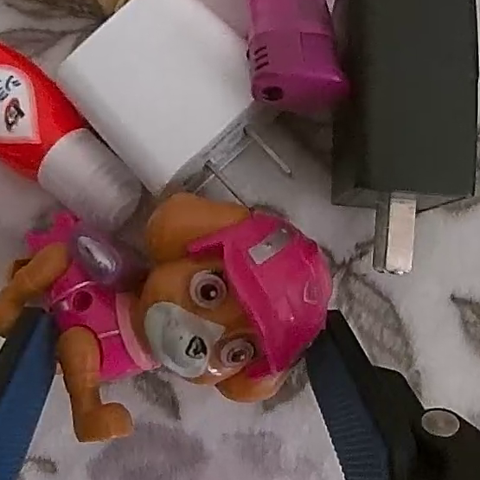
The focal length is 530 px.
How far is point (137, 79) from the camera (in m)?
0.12
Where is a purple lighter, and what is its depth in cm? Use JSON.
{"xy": [293, 62], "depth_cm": 10.8}
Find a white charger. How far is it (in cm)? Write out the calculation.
Pixel: (163, 86)
Opposite edges: (109, 145), (233, 31)
Span in pixels = √((233 - 109)² + (145 - 31)²) = 168 px
Physical span ≈ 4.0 cm
Depth = focal length × physical span / span in pixels = 530 × 4.0 / 168 = 12.6 cm
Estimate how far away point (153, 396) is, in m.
0.13
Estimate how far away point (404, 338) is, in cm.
12.3
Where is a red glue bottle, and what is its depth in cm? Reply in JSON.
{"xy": [4, 101], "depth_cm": 14.0}
